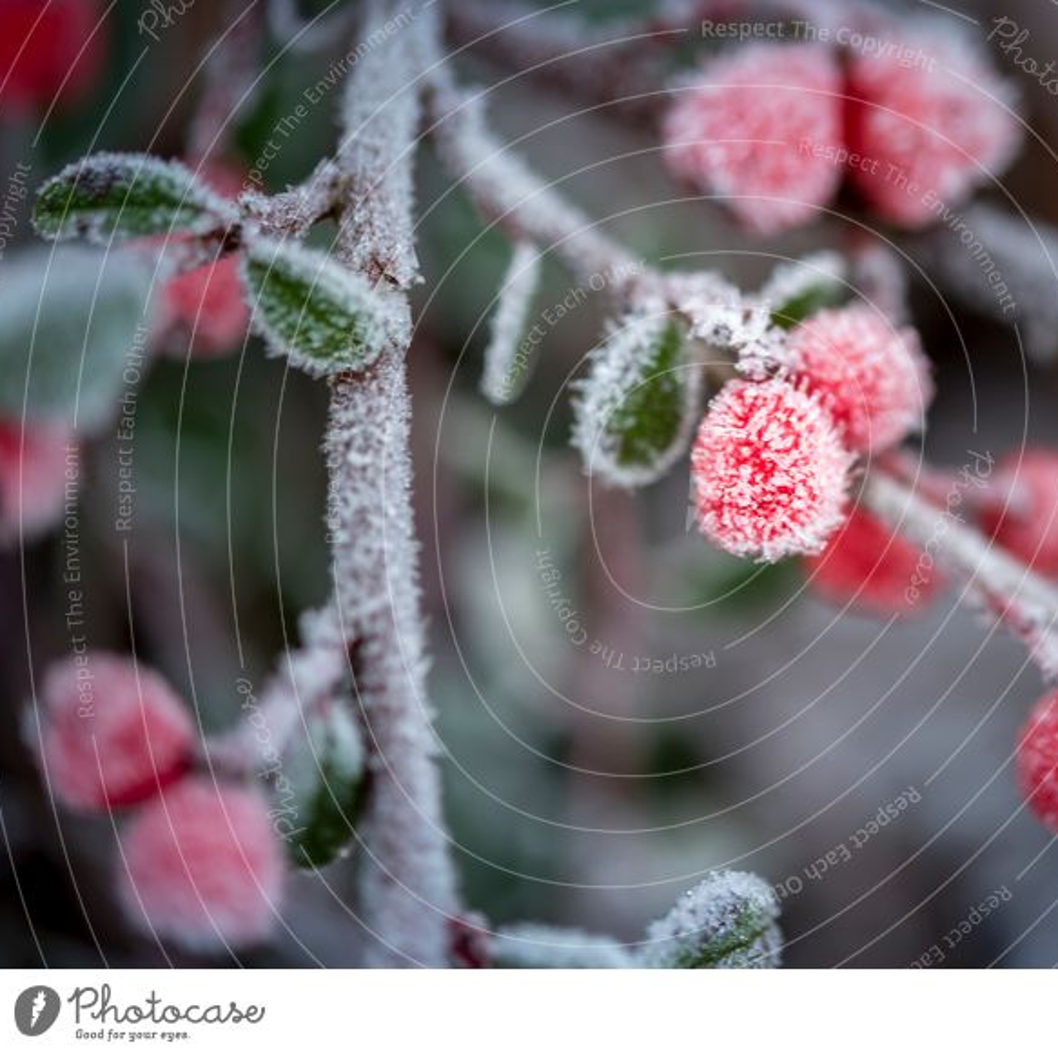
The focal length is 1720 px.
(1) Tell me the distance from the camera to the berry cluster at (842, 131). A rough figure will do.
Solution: roughly 8 cm
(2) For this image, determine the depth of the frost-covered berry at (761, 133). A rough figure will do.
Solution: roughly 8 cm
